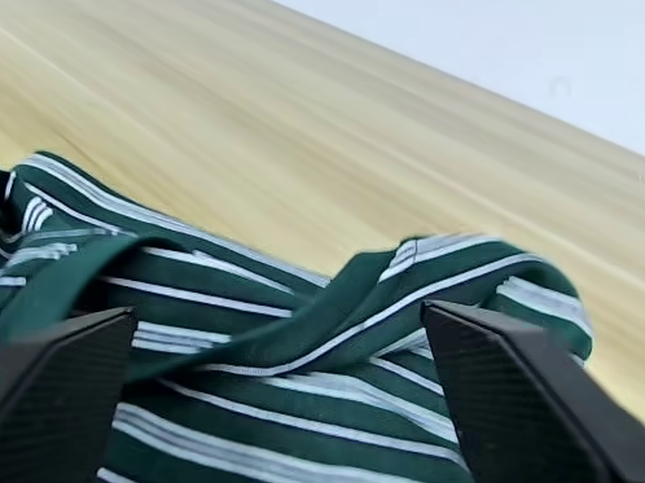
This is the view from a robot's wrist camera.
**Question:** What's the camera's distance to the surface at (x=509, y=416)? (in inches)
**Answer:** around 2.6 in

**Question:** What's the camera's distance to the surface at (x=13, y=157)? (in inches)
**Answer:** around 9.0 in

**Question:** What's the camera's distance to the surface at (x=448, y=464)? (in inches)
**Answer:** around 5.8 in

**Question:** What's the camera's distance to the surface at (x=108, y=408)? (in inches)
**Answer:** around 3.1 in

